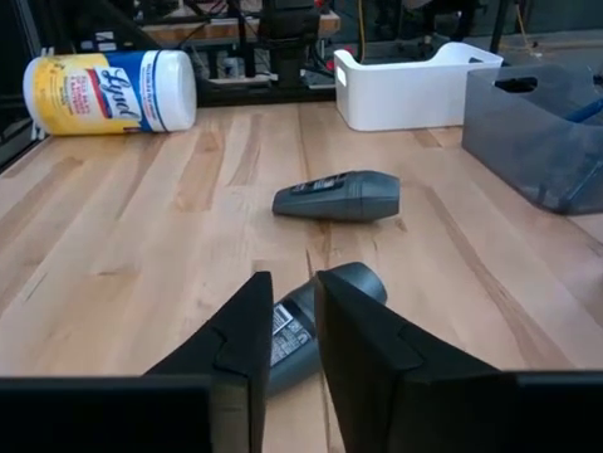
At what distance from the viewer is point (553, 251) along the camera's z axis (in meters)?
0.333

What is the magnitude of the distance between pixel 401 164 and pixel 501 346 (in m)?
0.255

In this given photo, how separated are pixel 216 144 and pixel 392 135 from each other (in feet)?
0.750

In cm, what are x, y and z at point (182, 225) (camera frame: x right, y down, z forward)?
(-10.9, -0.1, 36.6)

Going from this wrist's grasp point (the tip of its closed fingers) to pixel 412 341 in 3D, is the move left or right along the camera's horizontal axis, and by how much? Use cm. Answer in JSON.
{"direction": "right", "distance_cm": 1.9}

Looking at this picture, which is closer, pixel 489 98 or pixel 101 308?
pixel 101 308

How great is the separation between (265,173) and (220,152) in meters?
0.085

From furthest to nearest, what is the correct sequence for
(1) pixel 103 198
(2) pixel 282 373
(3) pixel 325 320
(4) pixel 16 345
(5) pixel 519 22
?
(5) pixel 519 22 → (1) pixel 103 198 → (4) pixel 16 345 → (2) pixel 282 373 → (3) pixel 325 320

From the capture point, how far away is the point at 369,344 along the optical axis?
0.230 ft

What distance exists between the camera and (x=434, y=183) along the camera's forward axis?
0.429 metres

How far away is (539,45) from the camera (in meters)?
4.127

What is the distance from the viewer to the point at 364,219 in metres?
0.354

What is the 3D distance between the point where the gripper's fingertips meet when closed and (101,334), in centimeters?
20.5

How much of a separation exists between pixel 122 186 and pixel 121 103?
0.144 m

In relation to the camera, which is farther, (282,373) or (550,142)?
(550,142)

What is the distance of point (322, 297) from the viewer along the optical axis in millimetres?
97

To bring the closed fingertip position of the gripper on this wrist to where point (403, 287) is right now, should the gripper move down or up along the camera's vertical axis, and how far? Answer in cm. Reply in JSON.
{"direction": "down", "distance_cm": 2.5}

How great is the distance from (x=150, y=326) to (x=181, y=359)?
8.85 inches

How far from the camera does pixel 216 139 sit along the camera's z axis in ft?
1.776

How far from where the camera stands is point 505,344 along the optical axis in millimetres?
257

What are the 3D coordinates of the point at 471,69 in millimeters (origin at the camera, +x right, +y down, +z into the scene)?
(203, -188, 507)

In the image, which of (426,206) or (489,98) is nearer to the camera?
(426,206)

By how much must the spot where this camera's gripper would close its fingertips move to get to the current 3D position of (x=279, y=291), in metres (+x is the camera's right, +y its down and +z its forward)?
(-0.016, 0.029, 0.185)

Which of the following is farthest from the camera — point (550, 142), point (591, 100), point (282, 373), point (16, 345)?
point (591, 100)

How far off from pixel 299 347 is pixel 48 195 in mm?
351

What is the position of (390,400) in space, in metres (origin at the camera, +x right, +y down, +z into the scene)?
(0.013, 0.026, 0.064)

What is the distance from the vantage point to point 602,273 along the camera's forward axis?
312 millimetres
